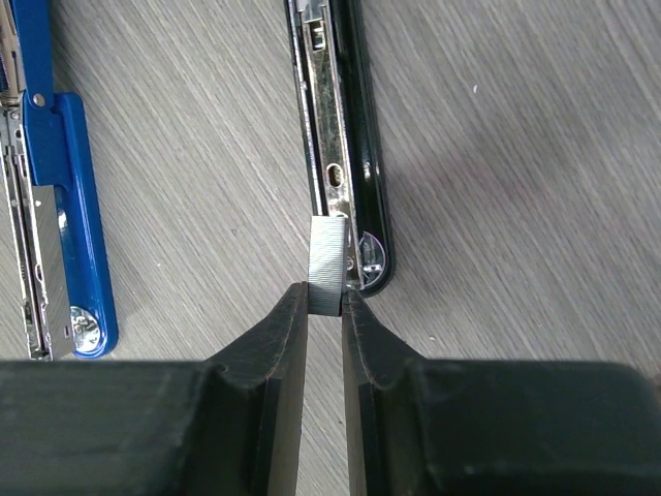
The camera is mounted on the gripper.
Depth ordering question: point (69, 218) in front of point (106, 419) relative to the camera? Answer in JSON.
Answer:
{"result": false}
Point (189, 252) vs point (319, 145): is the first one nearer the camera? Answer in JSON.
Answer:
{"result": false}
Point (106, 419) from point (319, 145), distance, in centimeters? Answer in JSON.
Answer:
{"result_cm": 14.7}
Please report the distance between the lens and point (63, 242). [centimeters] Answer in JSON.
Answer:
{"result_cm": 22.1}
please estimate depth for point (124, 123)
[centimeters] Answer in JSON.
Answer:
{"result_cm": 21.1}
